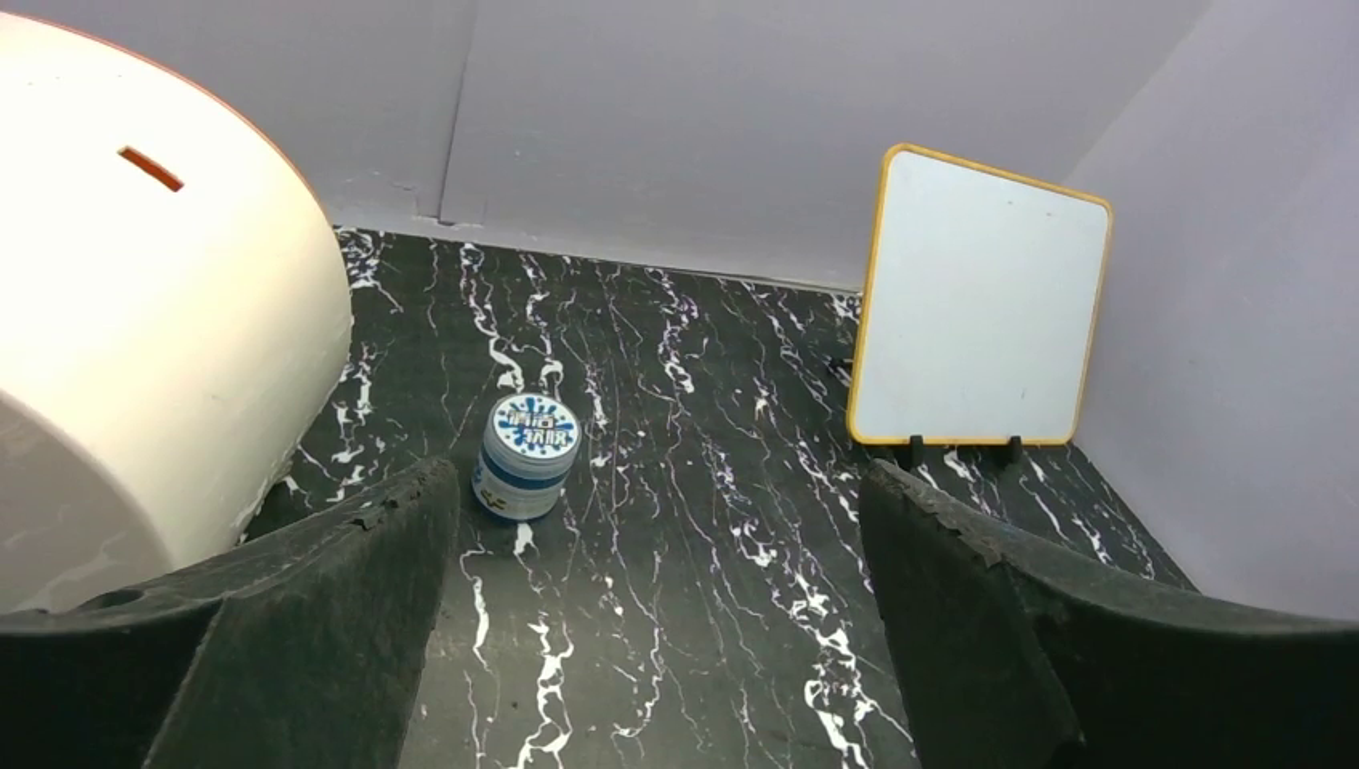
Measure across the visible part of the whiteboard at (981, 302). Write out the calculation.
True size ≈ 27.3 cm
Edges: (960, 443), (1001, 172)
Size in pixels = √((1001 − 960)² + (443 − 172)²) = 274 px
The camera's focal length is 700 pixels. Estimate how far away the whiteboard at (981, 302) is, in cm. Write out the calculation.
Depth = focal length × true size ÷ size in pixels = 700 × 27.3 ÷ 274 = 69.7 cm
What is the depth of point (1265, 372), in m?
0.713
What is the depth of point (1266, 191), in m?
0.718
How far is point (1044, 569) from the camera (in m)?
0.086
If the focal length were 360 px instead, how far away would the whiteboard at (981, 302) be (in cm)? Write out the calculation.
Depth = focal length × true size ÷ size in pixels = 360 × 27.3 ÷ 274 = 35.9 cm
